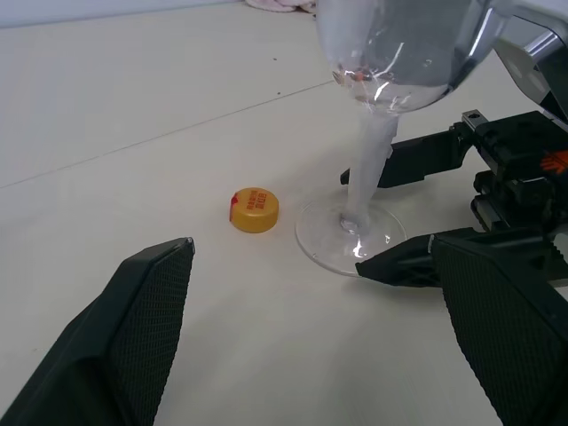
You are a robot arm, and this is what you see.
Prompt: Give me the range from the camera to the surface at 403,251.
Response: 15.0 cm

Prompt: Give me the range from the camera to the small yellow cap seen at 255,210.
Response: 20.7 cm

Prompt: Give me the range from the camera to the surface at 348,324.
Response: 17.0 cm

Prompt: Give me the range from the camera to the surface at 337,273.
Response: 19.6 cm

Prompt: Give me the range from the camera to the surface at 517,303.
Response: 6.7 cm

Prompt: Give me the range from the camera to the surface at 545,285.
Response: 6.8 cm

